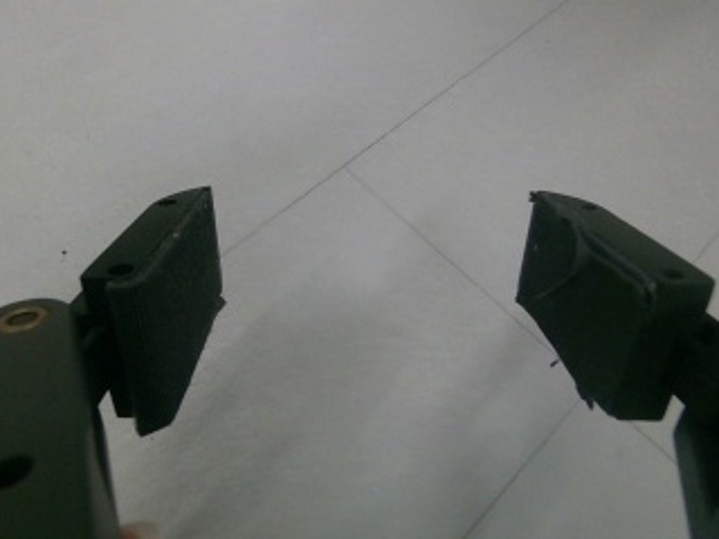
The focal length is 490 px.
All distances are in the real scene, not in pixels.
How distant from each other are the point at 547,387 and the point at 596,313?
47 millimetres

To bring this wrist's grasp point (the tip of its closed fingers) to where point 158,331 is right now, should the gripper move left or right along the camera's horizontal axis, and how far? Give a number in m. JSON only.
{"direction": "left", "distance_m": 0.034}

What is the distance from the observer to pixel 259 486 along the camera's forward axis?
11.1 cm

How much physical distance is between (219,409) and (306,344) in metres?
0.027

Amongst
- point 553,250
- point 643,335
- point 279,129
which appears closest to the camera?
point 643,335

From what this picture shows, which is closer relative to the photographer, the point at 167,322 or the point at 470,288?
the point at 167,322

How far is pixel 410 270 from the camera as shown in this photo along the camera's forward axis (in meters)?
0.139

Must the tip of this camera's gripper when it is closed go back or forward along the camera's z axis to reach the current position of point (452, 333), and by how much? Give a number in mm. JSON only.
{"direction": "forward", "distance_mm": 23}

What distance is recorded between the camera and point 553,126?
0.164m

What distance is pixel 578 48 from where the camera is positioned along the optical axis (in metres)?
0.178

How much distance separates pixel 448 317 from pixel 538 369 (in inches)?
1.03

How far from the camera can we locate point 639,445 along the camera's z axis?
12.1 cm

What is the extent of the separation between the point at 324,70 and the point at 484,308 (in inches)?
3.92

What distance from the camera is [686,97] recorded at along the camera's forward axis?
170 mm

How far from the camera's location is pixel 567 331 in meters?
0.095

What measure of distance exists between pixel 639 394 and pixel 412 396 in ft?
0.179

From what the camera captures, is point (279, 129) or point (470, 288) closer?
point (470, 288)

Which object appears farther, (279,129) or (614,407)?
(279,129)

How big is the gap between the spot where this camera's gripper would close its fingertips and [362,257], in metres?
0.032

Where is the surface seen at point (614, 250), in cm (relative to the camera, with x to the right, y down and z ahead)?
(4.2, -0.3, 8.1)

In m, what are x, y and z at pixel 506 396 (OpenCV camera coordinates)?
(0.037, 0.032, 0.125)

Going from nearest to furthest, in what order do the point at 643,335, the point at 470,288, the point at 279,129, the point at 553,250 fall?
the point at 643,335 → the point at 553,250 → the point at 470,288 → the point at 279,129

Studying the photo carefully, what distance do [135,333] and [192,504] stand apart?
55 mm

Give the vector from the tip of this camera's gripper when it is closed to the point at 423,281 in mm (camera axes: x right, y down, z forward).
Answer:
(18, 8, 30)

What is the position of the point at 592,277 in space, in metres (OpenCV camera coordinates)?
(0.040, 0.001, 0.086)

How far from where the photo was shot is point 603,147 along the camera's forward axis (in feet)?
0.523

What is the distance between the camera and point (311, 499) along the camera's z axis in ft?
0.365
